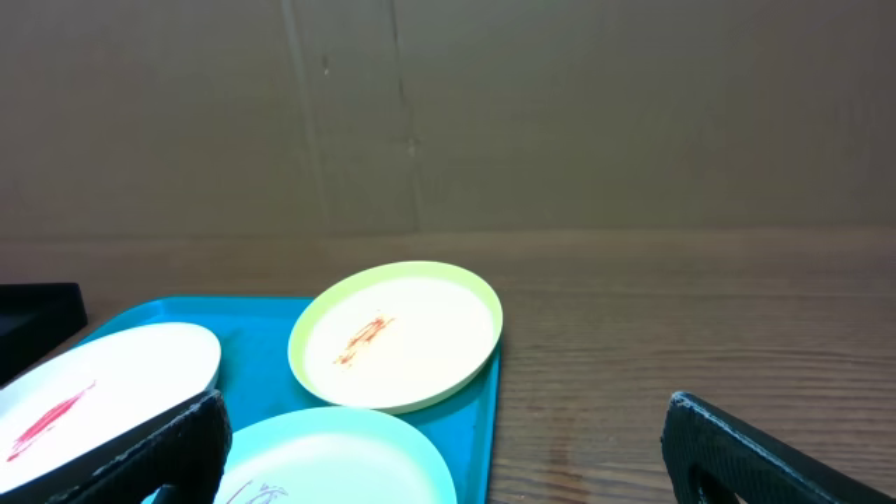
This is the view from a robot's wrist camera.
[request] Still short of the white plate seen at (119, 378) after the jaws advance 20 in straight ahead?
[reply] No.
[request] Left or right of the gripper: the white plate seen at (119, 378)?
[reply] left
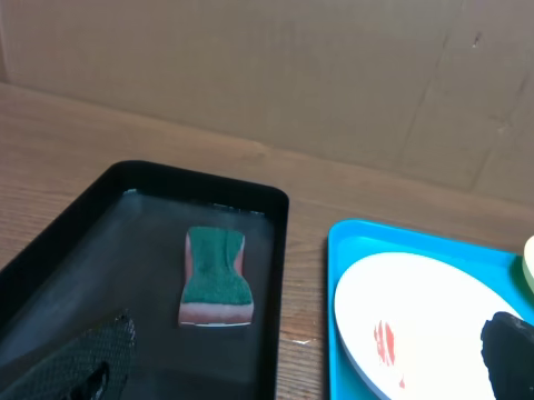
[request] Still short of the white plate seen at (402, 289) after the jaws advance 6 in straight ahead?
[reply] Yes.
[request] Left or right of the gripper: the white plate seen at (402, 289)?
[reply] right
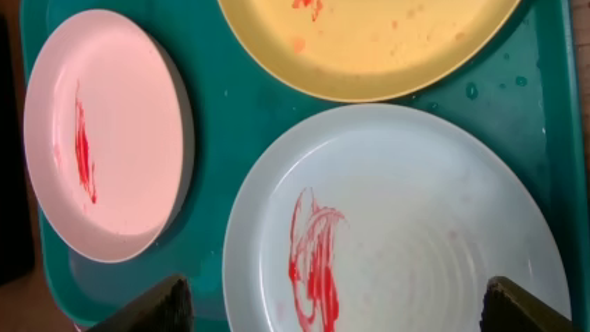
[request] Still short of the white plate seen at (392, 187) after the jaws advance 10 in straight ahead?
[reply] No.
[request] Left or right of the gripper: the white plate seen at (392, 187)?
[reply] right
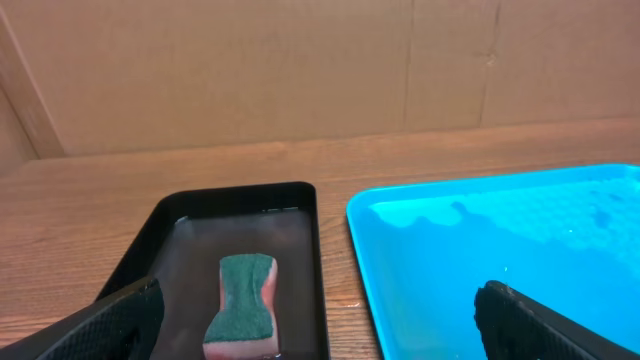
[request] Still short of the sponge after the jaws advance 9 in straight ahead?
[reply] No.
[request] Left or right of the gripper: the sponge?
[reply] left
